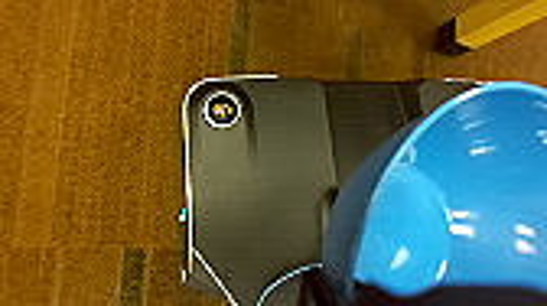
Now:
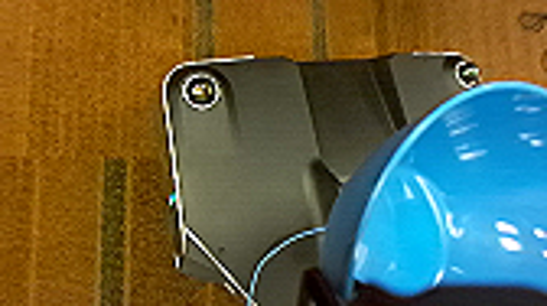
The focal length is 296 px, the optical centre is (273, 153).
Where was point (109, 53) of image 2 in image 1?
[135, 140]
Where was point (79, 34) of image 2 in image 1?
[108, 120]
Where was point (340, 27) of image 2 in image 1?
hidden
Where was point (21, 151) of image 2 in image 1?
[44, 242]
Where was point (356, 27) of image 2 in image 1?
hidden
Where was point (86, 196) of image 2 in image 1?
[104, 288]
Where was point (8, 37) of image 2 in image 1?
[38, 125]
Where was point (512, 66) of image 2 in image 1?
out of view
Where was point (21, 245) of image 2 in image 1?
out of view
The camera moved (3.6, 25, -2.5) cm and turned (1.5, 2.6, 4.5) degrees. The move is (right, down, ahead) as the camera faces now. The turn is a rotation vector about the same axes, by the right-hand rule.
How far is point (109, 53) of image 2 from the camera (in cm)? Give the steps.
In image 1: (135, 140)
Lens distortion: small
Corrected for the turn = (135, 140) rotated by (-1.5, -2.6, -4.5) degrees = (118, 159)
Disparity in y = 159 − 53 = 106 px
Pixels from centre = 159 − 153 = 6 px
Depth = (focal length × move down − pixels from centre × move ahead) ÷ disparity = (296 × 25 − 6 × (-2.5)) ÷ 106 = (7400 − (-15)) ÷ 106 = 7415 ÷ 106 = 70.0 cm
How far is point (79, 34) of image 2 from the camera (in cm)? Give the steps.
In image 1: (108, 120)
Lens distortion: small
Corrected for the turn = (108, 120) rotated by (-1.5, -2.6, -4.5) degrees = (88, 141)
Disparity in y = 141 − 34 = 107 px
Pixels from centre = 141 − 153 = -12 px
Depth = (focal length × move down − pixels from centre × move ahead) ÷ disparity = (296 × 25 − (-12) × (-2.5)) ÷ 107 = (7400 − 30) ÷ 107 = 7370 ÷ 107 = 68.9 cm
